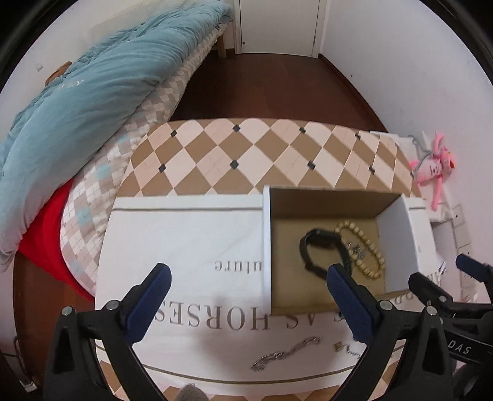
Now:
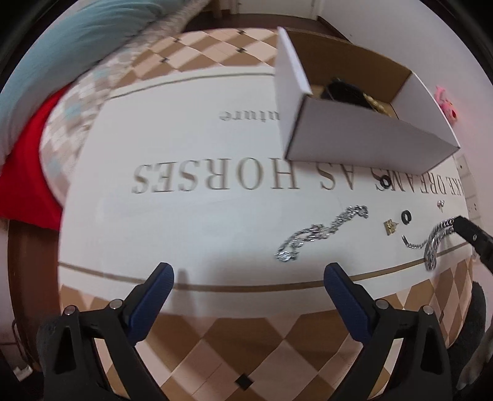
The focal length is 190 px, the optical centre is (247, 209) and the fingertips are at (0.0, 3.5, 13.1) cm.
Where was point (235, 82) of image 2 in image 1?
[227, 222]
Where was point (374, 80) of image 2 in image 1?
[359, 207]
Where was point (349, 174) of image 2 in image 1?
[312, 314]
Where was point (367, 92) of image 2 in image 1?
[351, 215]
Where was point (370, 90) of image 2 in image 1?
[353, 214]
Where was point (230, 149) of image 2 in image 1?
[222, 298]
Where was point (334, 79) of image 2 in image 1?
[313, 231]
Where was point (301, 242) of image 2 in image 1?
[267, 361]
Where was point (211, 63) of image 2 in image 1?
[206, 187]
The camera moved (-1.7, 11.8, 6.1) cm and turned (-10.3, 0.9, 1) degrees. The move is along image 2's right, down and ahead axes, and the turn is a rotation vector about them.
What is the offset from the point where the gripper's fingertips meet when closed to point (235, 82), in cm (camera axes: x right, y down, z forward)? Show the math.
Match in image 1: (227, 222)
Lens distortion: too large to triangulate
Depth ≈ 18.1 cm
Right of the camera ≈ -1.5 cm
Down from the camera ≈ -14.5 cm
Offset = (right, down, depth) - fingertips = (-1.5, -14.5, 18.1) - (0.0, 3.5, 13.1) = (-1.5, -18.0, 5.0) cm
Between the fingers? no
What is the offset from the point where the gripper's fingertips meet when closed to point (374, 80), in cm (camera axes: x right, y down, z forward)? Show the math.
Match in image 1: (359, 207)
Lens distortion: too large to triangulate
Depth ≈ 15.3 cm
Right of the camera ≈ 15.7 cm
Down from the camera ≈ -16.1 cm
Offset = (right, down, depth) - fingertips = (15.7, -16.1, 15.3) - (0.0, 3.5, 13.1) = (15.7, -19.6, 2.2) cm
Between the fingers? no
